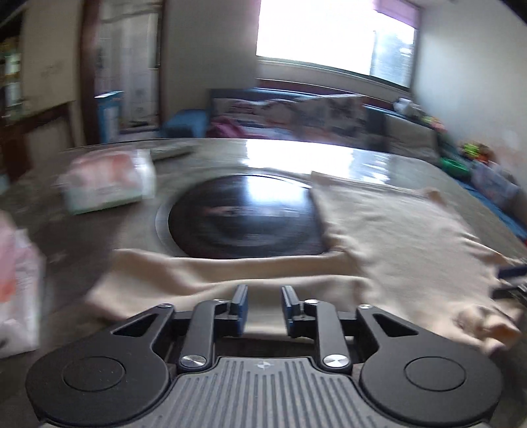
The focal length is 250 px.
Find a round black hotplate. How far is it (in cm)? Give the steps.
Position in the image: (240, 216)
Endpoints: (166, 219), (316, 213)
Size in the image = √((316 − 166)² + (219 − 213)²) = 150 px
Actual size ≈ 19.4 cm
Depth = focal length × actual size / size in the image = 250 × 19.4 / 150 = 32.3 cm
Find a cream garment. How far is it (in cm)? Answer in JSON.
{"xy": [403, 254], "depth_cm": 25.0}
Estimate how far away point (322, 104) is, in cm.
165.7
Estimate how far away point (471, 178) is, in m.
1.535
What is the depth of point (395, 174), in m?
0.494
